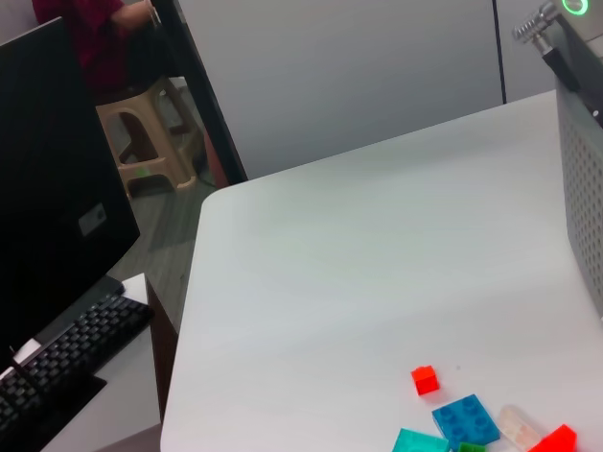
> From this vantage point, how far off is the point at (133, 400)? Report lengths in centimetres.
77.0
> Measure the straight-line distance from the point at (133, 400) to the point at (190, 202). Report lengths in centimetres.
179.6
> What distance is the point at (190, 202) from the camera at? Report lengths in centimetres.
251.6
